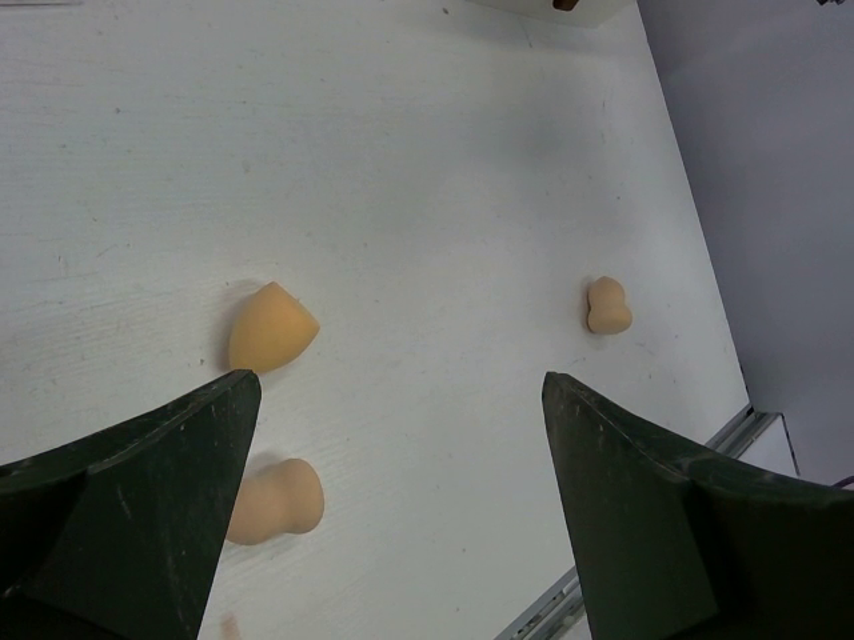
Would the gripper fingertips undershoot the waisted sponge at x=274, y=500 given a forward move of 0.03 meters?
=> no
Gripper needs clearance from the waisted sponge at x=274, y=500. Right or left?
=> right
To back the gripper away from the cut-faced sponge at x=271, y=327 along the image's horizontal axis, should it move left or right?
=> right
Judging by the image, which way, down or up, should the waisted sponge at x=274, y=500 go to reach the cut-faced sponge at x=271, y=327?
=> up
